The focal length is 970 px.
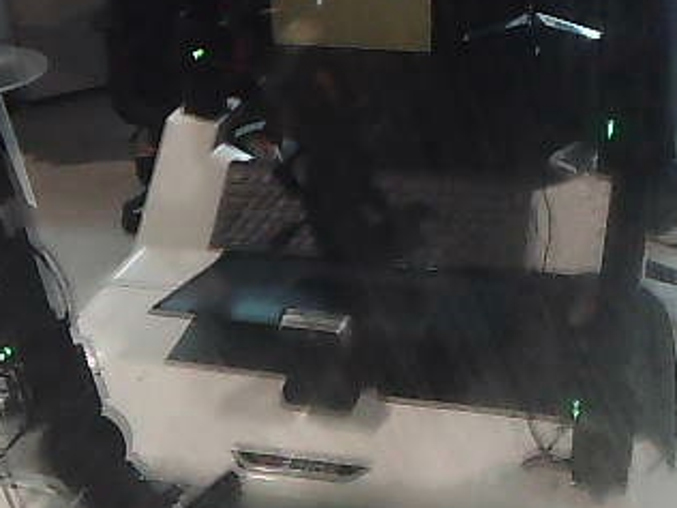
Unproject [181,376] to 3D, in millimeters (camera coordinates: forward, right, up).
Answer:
(1141, -181, -141)

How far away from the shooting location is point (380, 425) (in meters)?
1.045

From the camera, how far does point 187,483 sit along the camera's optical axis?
981mm

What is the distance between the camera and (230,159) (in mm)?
1427

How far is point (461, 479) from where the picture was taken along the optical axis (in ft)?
3.174

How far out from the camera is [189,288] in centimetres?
126.7

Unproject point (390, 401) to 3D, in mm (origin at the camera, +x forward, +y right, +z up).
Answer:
(1078, 58, -165)

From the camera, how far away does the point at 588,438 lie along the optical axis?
953 millimetres

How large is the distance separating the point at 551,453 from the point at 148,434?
1.401ft

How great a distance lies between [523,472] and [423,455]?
0.344ft

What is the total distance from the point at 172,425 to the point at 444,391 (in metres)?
0.300

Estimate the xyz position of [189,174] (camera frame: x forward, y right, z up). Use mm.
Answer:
(1434, -214, 114)

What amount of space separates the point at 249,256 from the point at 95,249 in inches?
77.89

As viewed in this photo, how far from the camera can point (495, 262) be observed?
1.283 meters

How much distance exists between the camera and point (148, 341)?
3.951 ft

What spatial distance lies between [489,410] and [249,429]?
263 millimetres

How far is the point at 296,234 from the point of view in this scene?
1.347 m
